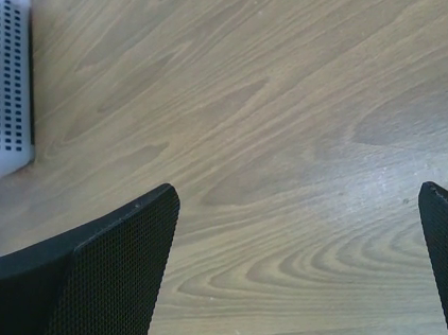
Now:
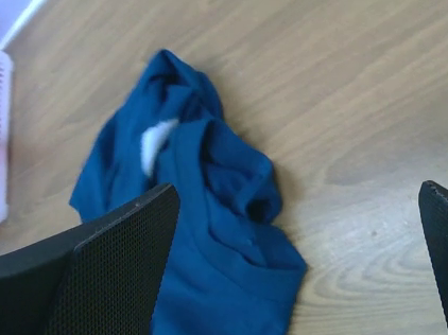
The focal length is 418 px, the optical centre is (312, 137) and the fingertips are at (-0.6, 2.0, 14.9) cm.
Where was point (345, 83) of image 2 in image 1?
[381, 26]
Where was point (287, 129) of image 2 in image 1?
[311, 79]
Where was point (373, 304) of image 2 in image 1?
[401, 277]
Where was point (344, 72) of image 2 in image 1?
[380, 13]
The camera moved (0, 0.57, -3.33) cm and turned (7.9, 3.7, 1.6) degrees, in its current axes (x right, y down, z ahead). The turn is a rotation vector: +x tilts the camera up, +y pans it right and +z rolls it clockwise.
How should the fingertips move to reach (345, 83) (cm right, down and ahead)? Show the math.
In image 1: (381, 26)
Lens distortion: small
Corrected for the turn = (381, 26) rotated by (-7.9, -3.7, -1.6) degrees = (350, 85)
Shift in x = 350 - 345 = 5 px, too small to triangulate
Depth ≈ 29.7 cm
Right of the camera = (x - centre x) * depth / focal length = (345 - 312) * 29.7 / 418 = 2.3 cm
Down from the camera = (y - centre y) * depth / focal length = (83 - 137) * 29.7 / 418 = -3.8 cm
From the fingertips = (right, down, depth) - fingertips = (2.3, -3.8, 29.7) - (-0.6, 2.0, 14.9) = (2.9, -5.8, 14.8) cm
Between the fingers? no
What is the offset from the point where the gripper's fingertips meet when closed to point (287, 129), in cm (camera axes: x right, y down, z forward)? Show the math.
In image 1: (311, 79)
Lens distortion: small
Corrected for the turn = (311, 79) rotated by (-7.9, -3.7, -1.6) degrees = (283, 137)
Shift in y = 137 - 129 = 8 px, too small to triangulate
Depth ≈ 32.0 cm
Right of the camera = (x - centre x) * depth / focal length = (287 - 312) * 32.0 / 418 = -1.9 cm
Down from the camera = (y - centre y) * depth / focal length = (129 - 137) * 32.0 / 418 = -0.6 cm
From the fingertips = (right, down, depth) - fingertips = (-1.9, -0.6, 32.0) - (-0.6, 2.0, 14.9) = (-1.3, -2.6, 17.1) cm
Between the fingers? no
